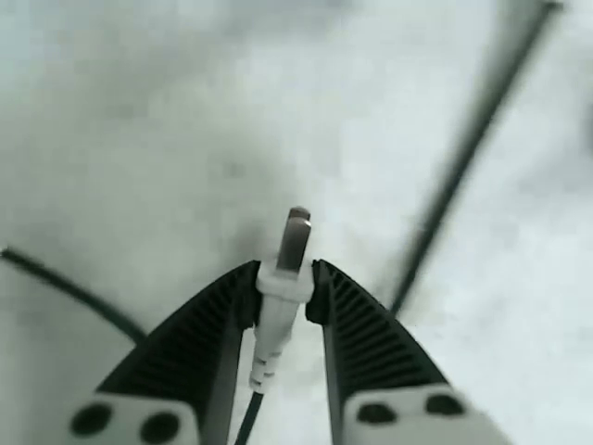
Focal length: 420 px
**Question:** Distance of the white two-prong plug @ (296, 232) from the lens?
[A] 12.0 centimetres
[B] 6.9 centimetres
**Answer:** [A]

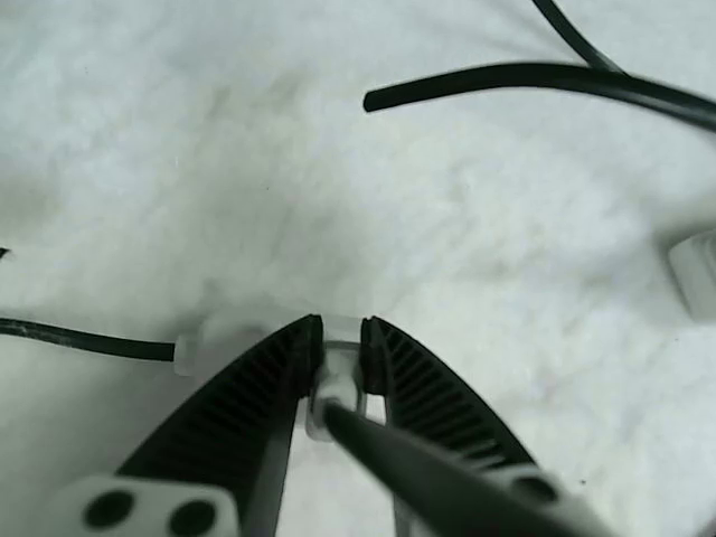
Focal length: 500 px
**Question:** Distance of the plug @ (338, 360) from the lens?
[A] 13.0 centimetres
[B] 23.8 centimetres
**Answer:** [A]

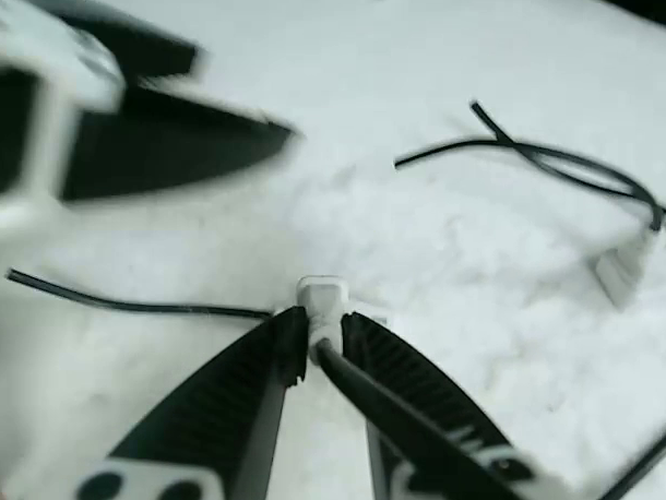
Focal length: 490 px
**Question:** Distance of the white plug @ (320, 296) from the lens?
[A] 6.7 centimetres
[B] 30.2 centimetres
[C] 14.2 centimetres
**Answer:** [C]

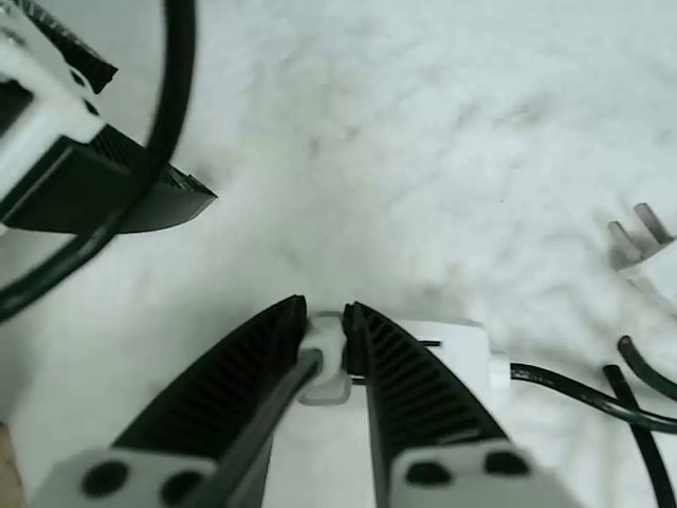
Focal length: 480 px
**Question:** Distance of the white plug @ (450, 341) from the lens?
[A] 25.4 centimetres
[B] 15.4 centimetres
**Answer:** [B]

